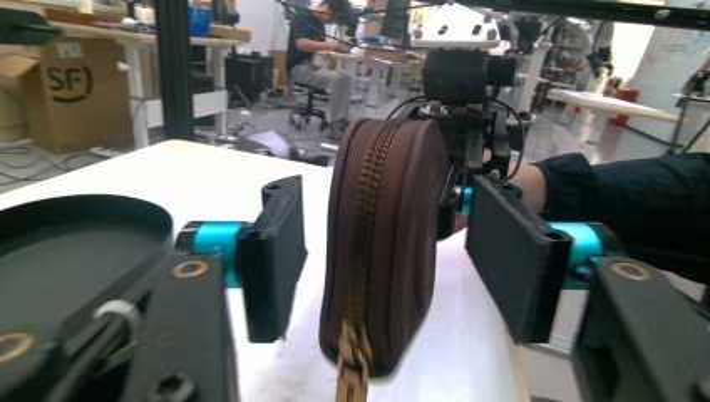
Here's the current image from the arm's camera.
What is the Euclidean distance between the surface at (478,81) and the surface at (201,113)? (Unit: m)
around 2.489m
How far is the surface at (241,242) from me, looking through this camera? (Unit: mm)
around 77mm
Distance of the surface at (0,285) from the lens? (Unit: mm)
around 275mm
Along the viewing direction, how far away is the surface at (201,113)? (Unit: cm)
around 240.4cm
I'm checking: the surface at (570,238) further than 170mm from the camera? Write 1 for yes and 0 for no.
0
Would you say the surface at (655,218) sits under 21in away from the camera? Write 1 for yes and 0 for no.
1
